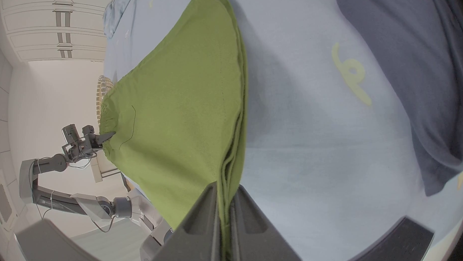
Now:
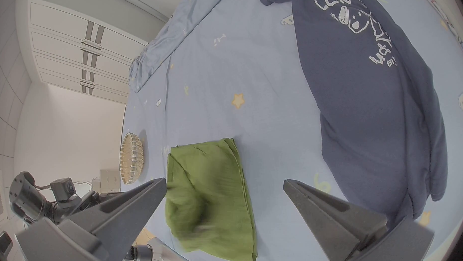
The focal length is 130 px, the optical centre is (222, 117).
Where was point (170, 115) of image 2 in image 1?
[135, 38]
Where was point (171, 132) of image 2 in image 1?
[134, 56]
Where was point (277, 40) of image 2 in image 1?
out of view
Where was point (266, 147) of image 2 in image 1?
[242, 17]
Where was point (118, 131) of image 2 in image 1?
hidden
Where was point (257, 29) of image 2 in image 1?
out of view
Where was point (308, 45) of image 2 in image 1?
out of view
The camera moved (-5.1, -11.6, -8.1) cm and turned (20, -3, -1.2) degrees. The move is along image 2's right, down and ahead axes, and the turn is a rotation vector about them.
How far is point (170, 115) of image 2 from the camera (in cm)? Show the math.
Match in image 1: (135, 38)
Lens distortion: too large to triangulate
Estimated depth ~ 47.9 cm
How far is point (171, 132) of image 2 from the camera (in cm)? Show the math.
Match in image 1: (134, 56)
Lens distortion: too large to triangulate
Estimated depth ~ 45.1 cm
